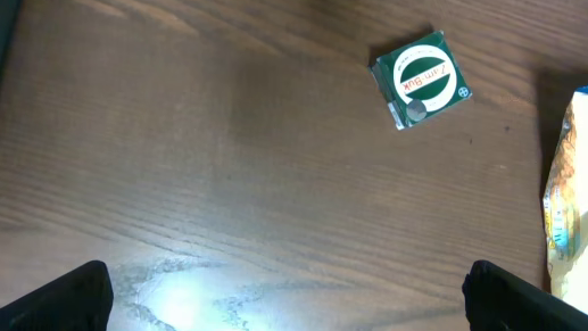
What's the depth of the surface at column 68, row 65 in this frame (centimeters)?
It's 29.1 centimeters away.
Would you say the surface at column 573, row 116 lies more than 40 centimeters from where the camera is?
No
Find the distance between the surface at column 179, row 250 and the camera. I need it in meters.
Approximately 0.300 meters.
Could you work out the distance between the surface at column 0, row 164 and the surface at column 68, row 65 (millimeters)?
Looks like 94 millimeters.
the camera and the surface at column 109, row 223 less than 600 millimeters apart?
Yes
